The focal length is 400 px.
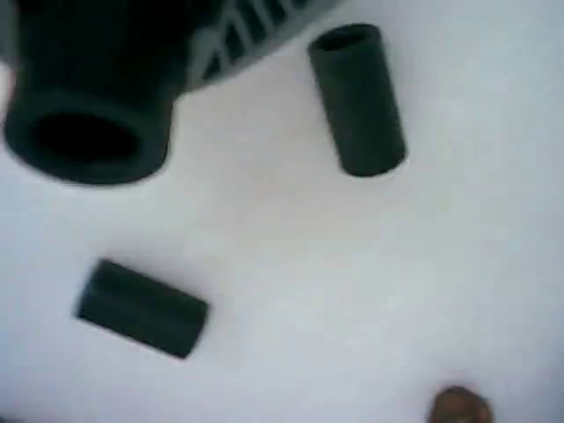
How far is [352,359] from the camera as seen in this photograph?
214 mm

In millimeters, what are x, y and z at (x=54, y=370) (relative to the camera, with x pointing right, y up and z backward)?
(-121, -81, -202)

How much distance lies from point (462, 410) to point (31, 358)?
22.0 centimetres

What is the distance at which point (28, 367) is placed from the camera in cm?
20.2

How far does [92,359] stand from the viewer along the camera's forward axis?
207mm

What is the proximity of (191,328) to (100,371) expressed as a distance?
5.0cm

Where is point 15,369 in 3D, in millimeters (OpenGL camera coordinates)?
(-140, -80, -201)

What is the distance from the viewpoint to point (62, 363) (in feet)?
0.671

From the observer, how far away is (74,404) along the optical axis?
0.194 m

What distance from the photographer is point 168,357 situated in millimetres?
210

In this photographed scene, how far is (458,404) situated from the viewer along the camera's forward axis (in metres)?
0.199

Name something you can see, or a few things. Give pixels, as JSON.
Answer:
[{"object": "black held sleeve", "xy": [89, 132]}]

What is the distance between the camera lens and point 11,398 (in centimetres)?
19.2
